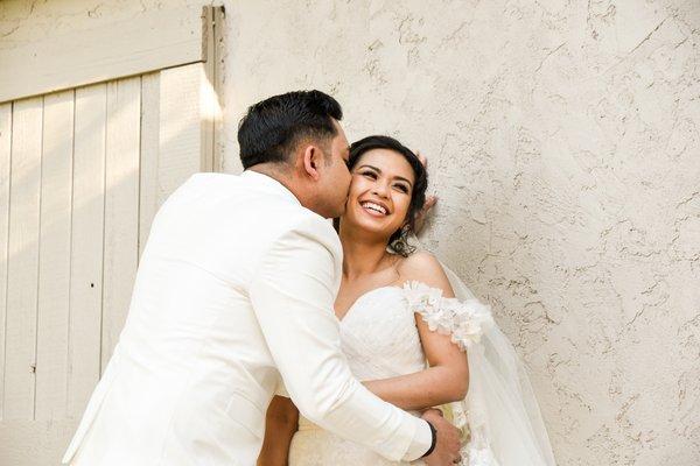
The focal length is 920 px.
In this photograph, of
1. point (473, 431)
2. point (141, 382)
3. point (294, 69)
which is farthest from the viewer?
point (294, 69)

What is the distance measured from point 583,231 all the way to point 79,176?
2382mm

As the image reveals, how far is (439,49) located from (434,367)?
1335mm

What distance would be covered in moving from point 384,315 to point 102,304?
1.71m

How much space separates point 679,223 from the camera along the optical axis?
116 inches

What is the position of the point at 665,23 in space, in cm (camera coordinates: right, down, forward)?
(104, -69, 303)

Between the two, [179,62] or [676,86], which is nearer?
[676,86]

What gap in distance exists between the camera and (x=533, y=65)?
3.31 meters

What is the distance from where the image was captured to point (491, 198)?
339 cm

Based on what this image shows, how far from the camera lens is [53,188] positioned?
4.37 meters

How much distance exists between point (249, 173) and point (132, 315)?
1.66ft

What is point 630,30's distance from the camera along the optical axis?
3105 mm

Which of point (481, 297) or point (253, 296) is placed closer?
point (253, 296)

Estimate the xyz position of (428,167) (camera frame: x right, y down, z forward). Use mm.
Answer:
(304, -255, 3547)

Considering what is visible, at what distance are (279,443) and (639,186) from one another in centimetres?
146

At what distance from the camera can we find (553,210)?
10.6 ft

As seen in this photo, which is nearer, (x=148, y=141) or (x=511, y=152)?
(x=511, y=152)

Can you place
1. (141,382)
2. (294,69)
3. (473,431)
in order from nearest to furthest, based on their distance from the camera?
1. (141,382)
2. (473,431)
3. (294,69)

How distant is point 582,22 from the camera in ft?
10.5

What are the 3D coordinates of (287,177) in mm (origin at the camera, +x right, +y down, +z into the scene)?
(-179, -159, 2637)

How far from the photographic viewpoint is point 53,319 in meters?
4.29

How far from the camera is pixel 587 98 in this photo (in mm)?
3176

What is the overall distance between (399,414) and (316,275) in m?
0.44
